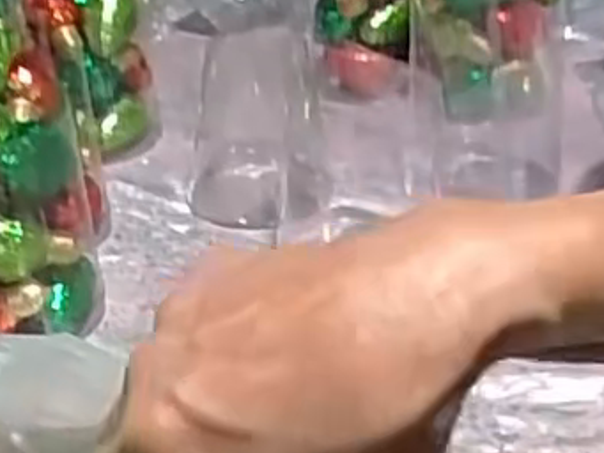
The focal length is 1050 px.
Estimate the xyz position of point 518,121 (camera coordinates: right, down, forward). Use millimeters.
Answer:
(205, -99, 1024)

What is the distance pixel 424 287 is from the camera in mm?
244

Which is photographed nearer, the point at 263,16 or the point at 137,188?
the point at 137,188

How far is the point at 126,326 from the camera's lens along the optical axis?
0.753 meters

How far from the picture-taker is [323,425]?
0.233 metres

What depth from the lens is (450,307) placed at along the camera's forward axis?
0.782 feet

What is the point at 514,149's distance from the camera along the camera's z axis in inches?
40.48

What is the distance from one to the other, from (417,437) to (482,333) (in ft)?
0.091

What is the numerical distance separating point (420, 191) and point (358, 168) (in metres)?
0.090

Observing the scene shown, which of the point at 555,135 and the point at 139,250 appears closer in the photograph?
the point at 139,250

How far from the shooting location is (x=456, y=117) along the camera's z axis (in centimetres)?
101.9

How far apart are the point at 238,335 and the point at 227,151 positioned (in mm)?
752

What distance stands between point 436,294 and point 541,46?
3.132ft

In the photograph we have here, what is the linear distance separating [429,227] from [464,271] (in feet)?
0.053

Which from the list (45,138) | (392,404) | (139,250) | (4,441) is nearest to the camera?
(392,404)

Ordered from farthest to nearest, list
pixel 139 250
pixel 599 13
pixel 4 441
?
pixel 599 13
pixel 139 250
pixel 4 441

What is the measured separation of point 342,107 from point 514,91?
0.564 feet

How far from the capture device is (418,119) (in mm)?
1049

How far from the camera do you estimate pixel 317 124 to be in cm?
103.2

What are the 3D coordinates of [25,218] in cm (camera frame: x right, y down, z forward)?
(-18.5, -0.6, 69.5)

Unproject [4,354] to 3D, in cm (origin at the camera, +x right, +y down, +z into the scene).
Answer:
(-13.8, 5.9, 47.5)

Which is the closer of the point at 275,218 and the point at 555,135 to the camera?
the point at 275,218

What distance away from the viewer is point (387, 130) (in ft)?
3.418
